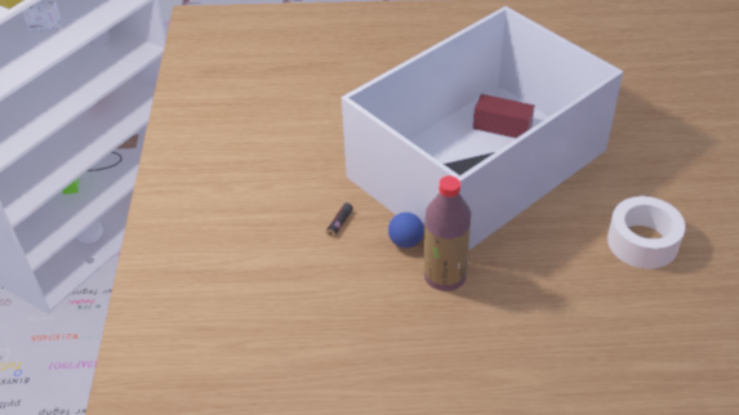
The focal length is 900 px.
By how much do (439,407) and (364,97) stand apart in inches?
20.40

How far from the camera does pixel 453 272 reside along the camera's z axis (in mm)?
1334

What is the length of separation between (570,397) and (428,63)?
24.17 inches

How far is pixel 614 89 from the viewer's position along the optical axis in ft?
4.84

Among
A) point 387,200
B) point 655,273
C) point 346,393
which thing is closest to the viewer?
point 346,393

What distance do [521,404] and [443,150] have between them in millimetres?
528

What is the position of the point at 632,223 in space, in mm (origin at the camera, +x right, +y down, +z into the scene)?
(427, 26, 1444)

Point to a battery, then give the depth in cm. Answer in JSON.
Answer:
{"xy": [339, 219], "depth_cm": 145.3}

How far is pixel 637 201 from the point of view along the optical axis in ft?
4.66

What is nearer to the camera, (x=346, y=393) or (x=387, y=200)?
(x=346, y=393)

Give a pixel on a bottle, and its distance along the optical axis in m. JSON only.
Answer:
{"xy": [446, 237], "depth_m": 1.279}

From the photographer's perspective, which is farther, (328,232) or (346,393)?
(328,232)

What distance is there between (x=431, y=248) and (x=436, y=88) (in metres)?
0.38

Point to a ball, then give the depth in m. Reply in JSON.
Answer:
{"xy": [405, 230], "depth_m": 1.388}

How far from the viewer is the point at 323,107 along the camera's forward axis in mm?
1683

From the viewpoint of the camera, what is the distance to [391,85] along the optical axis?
1.49 metres

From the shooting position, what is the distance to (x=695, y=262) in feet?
4.56

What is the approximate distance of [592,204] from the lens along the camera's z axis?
148.6cm

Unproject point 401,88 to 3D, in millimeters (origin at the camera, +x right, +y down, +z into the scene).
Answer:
(54, -198, 1511)

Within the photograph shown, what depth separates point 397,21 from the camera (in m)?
1.88

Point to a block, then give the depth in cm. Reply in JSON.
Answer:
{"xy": [502, 116], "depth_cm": 158.0}
